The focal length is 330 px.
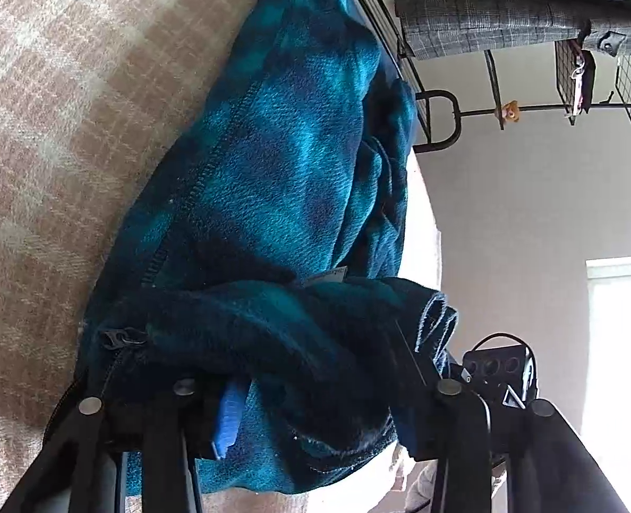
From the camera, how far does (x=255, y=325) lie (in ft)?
0.292

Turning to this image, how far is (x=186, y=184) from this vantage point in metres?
0.123

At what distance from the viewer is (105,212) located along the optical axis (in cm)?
12.1

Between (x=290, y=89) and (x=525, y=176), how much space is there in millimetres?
1544

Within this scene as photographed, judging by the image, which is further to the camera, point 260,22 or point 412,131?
point 412,131

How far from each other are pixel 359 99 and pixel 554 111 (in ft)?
5.778

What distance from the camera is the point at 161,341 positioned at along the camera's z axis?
0.087 meters

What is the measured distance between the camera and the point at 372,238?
259 millimetres

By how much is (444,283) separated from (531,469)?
4.635ft

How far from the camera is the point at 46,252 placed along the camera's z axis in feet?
0.318

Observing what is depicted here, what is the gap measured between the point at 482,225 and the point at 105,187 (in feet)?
4.901

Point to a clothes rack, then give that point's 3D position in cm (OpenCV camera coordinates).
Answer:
(494,83), at (64.8, -61.7, 93.3)

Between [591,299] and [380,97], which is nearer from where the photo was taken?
[380,97]

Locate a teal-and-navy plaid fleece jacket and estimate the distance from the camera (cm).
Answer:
(271,182), 15.1 cm

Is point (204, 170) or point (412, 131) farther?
point (412, 131)

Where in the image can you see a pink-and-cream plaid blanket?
(5, 129)

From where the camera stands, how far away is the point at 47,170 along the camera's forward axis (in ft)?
0.314

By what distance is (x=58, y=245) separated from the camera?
0.102 meters

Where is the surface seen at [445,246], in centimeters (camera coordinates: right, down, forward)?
(59.3, -4.0, 140.9)

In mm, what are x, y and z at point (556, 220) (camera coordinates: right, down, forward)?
(1063, -144, 1150)
